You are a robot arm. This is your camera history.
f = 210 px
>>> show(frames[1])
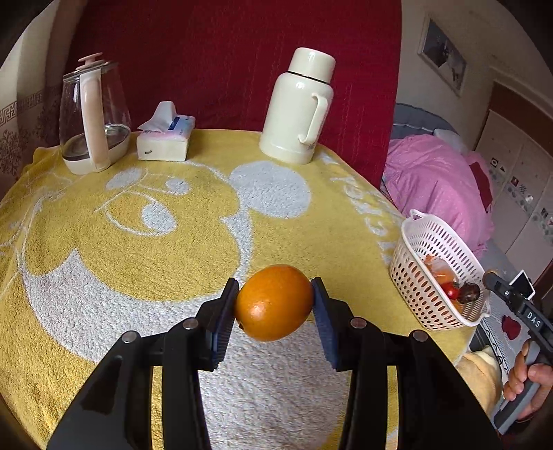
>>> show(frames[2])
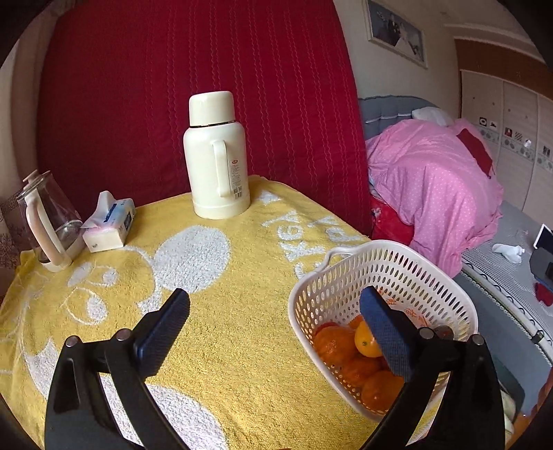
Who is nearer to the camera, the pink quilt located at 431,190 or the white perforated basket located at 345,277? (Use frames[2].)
The white perforated basket.

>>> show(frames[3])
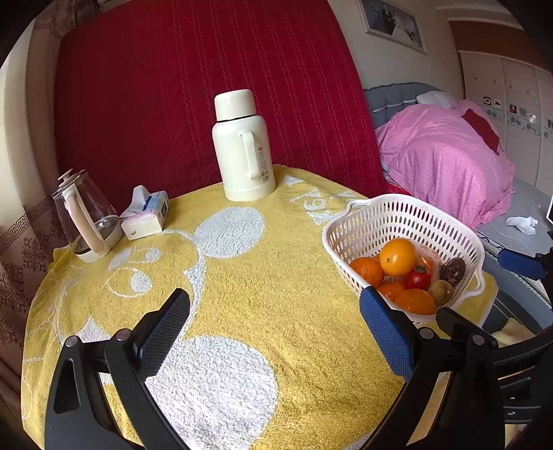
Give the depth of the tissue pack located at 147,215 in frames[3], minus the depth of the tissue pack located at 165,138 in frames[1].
8.7 cm.

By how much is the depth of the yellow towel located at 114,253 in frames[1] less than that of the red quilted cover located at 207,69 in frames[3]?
58.2 cm.

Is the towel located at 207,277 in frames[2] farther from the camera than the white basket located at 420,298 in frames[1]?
Yep.

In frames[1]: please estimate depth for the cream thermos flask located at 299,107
34.9 cm.

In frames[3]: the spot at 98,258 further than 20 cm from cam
Yep.

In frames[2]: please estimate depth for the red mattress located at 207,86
73.8 cm.

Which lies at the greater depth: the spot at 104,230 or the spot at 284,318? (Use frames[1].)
The spot at 104,230.

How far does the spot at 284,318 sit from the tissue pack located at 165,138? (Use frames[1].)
33.4 cm.

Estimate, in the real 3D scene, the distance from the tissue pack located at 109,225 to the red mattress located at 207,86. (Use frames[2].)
73.9 cm.

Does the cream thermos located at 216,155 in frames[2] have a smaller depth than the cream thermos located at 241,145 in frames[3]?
Yep.

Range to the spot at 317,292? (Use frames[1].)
10.4 cm.

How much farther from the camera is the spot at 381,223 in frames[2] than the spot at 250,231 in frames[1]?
91.0 cm.

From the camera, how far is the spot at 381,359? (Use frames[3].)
15.5 cm.

